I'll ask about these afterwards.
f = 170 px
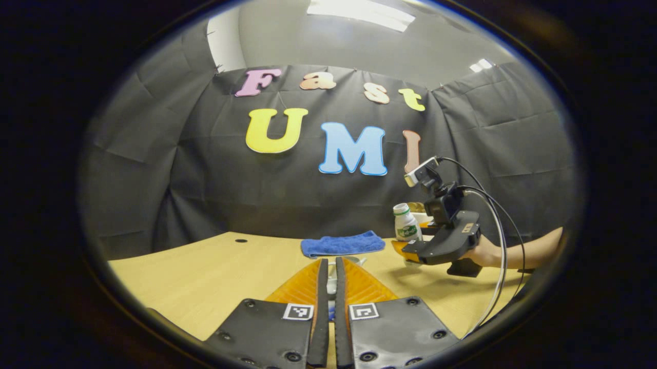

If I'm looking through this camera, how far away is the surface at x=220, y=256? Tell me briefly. Around 0.403 meters.
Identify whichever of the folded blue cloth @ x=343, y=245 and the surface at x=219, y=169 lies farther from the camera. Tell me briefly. Looks like the surface at x=219, y=169.
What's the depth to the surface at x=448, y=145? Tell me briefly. Close to 0.941 meters.
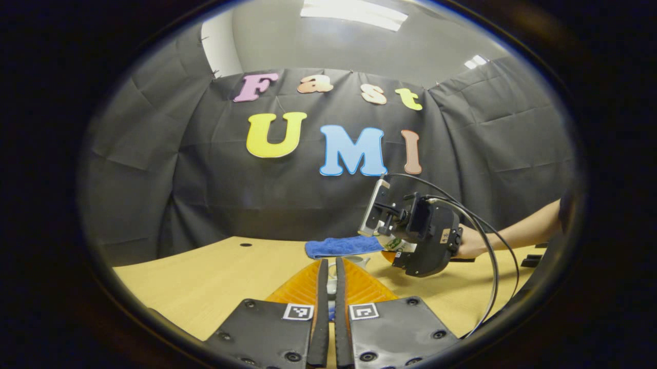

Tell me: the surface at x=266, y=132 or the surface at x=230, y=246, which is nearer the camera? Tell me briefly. The surface at x=230, y=246, by the look of it.
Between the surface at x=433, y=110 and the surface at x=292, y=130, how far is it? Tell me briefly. Around 1.117 meters.
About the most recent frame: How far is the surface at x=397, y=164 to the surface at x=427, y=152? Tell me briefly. That's roughly 0.290 meters.
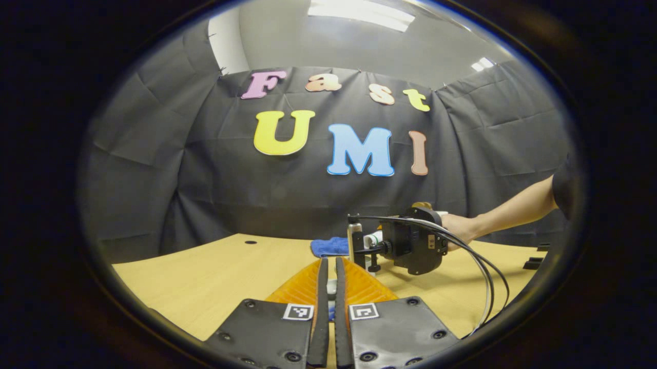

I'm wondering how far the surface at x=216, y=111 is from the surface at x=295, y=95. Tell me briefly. I'd say 0.542 meters.
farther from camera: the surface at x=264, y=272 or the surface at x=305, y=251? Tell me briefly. The surface at x=305, y=251 is farther.
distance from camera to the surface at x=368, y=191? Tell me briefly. Roughly 0.858 meters from the viewpoint.
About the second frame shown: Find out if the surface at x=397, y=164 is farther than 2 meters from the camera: no
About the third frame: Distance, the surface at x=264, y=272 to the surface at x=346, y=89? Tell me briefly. ~1.200 meters
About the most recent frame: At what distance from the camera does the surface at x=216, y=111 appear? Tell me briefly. Approximately 0.759 meters.
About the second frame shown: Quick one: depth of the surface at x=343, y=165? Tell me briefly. I'd estimate 0.870 meters.
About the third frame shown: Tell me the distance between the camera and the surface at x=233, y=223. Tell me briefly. Estimated at 0.777 meters.
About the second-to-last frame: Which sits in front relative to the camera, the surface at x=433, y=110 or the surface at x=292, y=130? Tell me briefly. The surface at x=292, y=130 is nearer the lens.
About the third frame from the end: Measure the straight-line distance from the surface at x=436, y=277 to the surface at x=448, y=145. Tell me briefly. My estimate is 1.057 meters.
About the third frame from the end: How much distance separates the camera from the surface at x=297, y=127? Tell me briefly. The camera is 0.842 meters from the surface at x=297, y=127.
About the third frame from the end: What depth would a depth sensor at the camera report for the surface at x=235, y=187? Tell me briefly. Depth: 0.750 meters.
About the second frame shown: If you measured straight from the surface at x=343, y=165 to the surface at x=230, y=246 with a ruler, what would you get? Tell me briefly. It comes to 0.722 meters.
